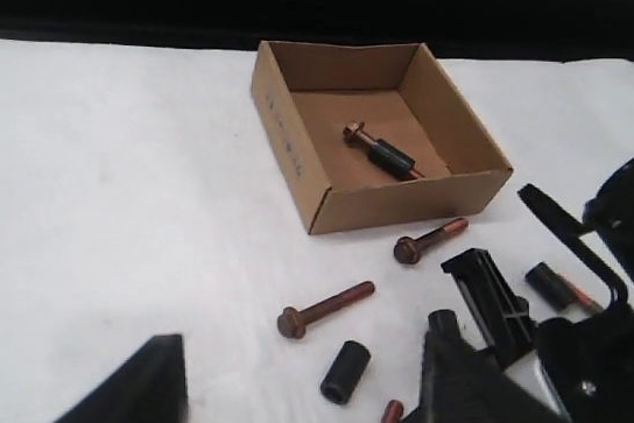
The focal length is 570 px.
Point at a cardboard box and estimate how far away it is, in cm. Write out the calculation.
Pixel: (401, 203)
Opposite edges: (269, 141), (475, 113)
Size in the image = √((475 - 269)² + (141 - 113)²) = 208 px
Real size ≈ 16.0 cm
Distance = focal length · real size / size in the image = 570 · 16.0 / 208 = 43.8 cm
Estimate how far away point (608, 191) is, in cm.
21.5
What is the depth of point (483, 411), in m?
0.09
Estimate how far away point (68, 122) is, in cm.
41.2
